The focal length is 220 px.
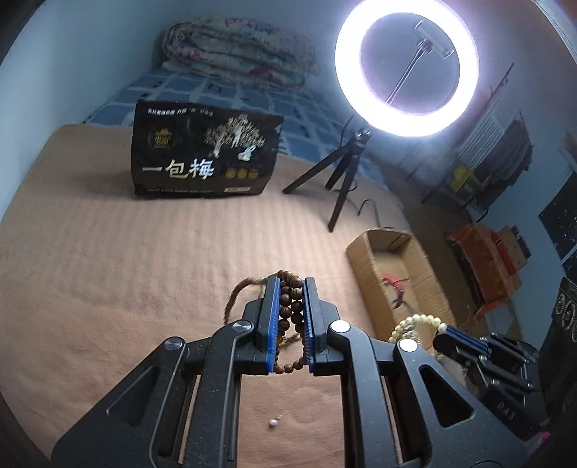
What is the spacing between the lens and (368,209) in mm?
553

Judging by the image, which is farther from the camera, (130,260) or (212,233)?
(212,233)

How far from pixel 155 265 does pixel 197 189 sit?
0.141m

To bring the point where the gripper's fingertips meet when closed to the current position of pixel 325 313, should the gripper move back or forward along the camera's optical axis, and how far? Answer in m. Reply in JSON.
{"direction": "back", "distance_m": 0.040}

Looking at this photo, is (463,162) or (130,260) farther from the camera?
(463,162)

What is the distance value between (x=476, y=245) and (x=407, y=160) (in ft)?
3.788

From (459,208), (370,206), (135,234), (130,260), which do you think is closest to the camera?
(130,260)

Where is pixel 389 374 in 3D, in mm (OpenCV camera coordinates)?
(36, 54, 61)

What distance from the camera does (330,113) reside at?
1.078 m

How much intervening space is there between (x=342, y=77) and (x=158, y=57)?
3.047 feet

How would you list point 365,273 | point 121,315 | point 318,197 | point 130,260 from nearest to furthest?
point 121,315 < point 130,260 < point 365,273 < point 318,197

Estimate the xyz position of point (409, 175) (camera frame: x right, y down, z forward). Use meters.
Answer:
(1.163, -0.495, 1.878)

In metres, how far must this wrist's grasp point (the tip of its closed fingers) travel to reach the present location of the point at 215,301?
0.169

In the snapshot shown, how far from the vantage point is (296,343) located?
26.4 centimetres

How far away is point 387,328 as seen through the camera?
29.1cm

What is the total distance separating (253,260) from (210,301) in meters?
0.092

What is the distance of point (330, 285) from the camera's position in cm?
34.9

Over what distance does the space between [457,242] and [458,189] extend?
2.272ft

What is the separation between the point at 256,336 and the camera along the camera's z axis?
7.6cm

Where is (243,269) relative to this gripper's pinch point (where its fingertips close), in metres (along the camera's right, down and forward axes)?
(-0.064, 0.025, 0.174)

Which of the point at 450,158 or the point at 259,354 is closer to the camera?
the point at 259,354

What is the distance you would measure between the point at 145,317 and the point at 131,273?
60 mm

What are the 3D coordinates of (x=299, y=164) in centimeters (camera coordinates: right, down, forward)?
(2.7, -15.6, 54.4)

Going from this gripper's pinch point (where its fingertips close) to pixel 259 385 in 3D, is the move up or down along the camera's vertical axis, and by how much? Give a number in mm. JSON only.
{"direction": "down", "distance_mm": 152}

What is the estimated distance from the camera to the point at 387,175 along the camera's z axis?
1.725 metres

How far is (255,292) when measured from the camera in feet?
0.954

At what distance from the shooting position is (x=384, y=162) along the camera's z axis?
1923 millimetres
